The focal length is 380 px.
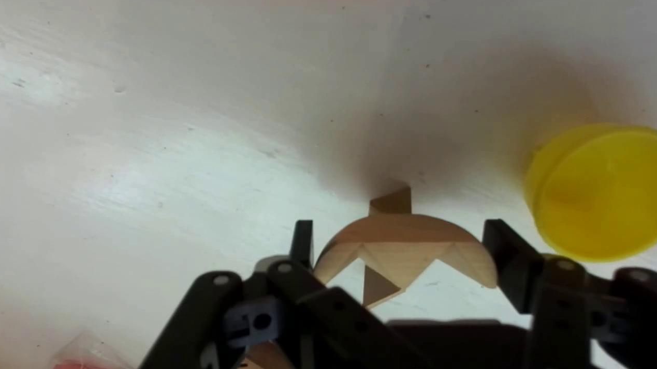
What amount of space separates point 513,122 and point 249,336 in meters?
0.146

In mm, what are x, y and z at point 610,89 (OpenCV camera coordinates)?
(124, -42, 167)

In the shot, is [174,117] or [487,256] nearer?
[487,256]

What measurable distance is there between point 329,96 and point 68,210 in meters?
0.165

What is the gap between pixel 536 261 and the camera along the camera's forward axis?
12.7 centimetres

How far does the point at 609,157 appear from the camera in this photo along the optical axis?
0.160 metres

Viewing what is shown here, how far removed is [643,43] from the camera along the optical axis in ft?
0.524

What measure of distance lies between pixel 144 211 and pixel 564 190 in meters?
0.214

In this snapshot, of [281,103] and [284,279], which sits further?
[281,103]

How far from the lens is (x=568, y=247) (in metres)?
0.154

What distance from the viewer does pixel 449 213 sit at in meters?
0.196

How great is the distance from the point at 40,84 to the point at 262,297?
170 mm

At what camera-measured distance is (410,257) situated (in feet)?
0.483

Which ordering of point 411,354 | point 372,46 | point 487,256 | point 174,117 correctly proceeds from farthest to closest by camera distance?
point 174,117
point 372,46
point 487,256
point 411,354

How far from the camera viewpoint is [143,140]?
0.649 ft

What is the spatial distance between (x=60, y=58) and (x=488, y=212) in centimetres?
22.6

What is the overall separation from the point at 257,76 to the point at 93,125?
9.2 cm

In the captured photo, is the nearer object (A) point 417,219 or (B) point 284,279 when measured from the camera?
(B) point 284,279

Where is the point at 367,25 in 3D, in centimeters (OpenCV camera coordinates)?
(1.7, -7.0, 16.7)

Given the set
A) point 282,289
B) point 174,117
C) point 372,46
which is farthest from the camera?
point 174,117

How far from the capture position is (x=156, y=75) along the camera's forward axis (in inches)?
7.25

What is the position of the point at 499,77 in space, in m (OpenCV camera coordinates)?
(0.076, -0.048, 0.169)

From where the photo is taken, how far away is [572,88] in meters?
0.168
